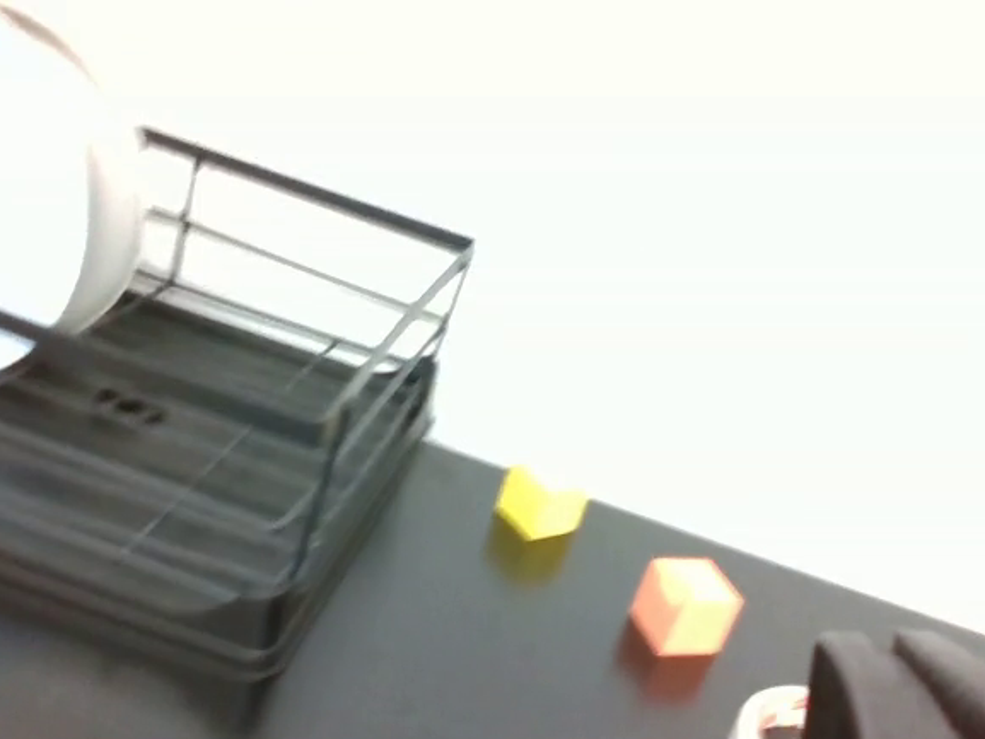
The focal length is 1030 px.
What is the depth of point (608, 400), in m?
0.703
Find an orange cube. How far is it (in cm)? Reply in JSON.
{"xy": [683, 610], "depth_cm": 55.8}
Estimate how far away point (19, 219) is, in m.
0.590
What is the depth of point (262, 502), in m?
0.568
